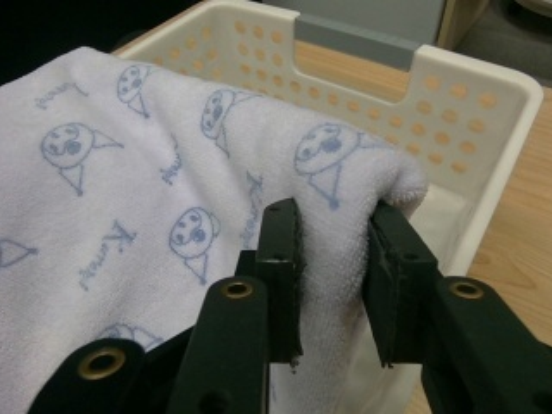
Estimate depth: the basket near (483, 111). (in centimetres) Digits only. 18.8
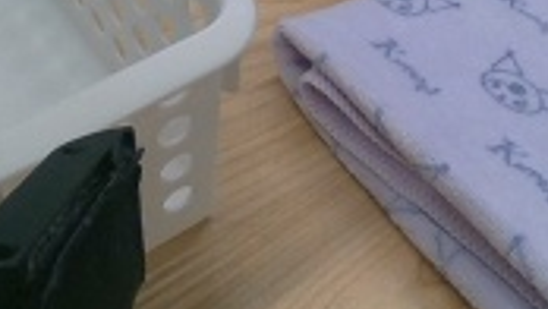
Estimate depth: the spot at pixel (467, 55). (in centimetres) Digits only. 22.1
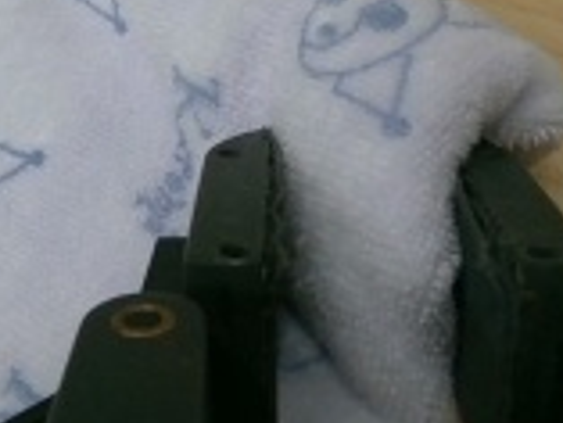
Estimate depth: the towel near (371, 256). (in centimetres) Digits only. 8.3
